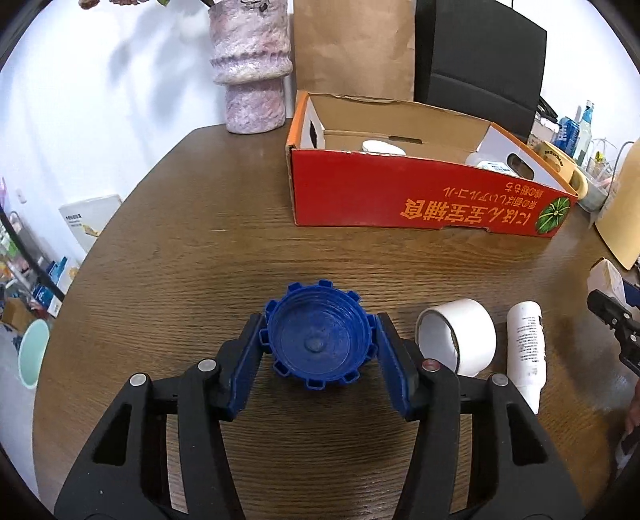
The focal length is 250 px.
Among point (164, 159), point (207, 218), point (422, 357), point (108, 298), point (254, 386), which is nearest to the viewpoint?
point (422, 357)

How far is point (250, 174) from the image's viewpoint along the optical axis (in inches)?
10.47

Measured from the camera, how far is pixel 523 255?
0.611 feet

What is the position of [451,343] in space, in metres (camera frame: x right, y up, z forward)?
(0.081, -0.054, 0.127)

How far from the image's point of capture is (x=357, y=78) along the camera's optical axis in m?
0.32

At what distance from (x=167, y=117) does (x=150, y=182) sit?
265mm

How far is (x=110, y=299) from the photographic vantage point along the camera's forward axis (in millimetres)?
147

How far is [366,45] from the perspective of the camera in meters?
0.28

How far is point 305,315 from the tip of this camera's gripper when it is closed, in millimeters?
16

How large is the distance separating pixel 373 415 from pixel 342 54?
17.56 inches

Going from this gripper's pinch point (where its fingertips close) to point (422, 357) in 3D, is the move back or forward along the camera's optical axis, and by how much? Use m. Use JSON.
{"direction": "back", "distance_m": 0.053}

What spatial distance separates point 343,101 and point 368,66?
3.46 inches

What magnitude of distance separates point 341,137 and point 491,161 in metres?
0.21

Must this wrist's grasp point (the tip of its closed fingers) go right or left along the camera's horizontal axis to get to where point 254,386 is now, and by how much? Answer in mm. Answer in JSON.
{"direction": "left", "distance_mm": 34}

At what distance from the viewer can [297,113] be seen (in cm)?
21.0

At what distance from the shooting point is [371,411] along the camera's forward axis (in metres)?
0.11

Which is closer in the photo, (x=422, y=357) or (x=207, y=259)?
(x=422, y=357)

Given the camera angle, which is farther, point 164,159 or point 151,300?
point 164,159

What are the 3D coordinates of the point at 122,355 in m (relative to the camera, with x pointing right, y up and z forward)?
(-0.134, -0.070, 0.118)

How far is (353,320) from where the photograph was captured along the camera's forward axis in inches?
4.51

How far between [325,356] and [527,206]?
23.1 centimetres

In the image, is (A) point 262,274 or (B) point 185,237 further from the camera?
(B) point 185,237

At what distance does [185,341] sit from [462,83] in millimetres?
479

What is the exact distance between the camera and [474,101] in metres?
0.29

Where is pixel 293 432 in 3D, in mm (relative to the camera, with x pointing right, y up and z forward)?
(-13, -90, 100)

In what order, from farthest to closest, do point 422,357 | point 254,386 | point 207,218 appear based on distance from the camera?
point 207,218, point 254,386, point 422,357

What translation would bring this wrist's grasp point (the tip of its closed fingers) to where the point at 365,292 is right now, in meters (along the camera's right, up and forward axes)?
(0.031, 0.009, 0.030)
